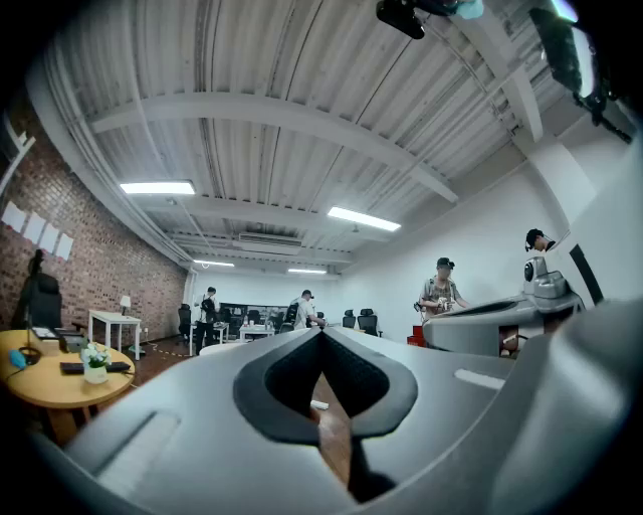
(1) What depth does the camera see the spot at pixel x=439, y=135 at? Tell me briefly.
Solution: 1.27m, roughly.
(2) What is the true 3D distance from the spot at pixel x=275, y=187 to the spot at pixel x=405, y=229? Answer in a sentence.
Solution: I'd say 2.70m.
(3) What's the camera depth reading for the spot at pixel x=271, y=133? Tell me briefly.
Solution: Around 1.43m.
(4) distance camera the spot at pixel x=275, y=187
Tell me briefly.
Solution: Approximately 2.25m.
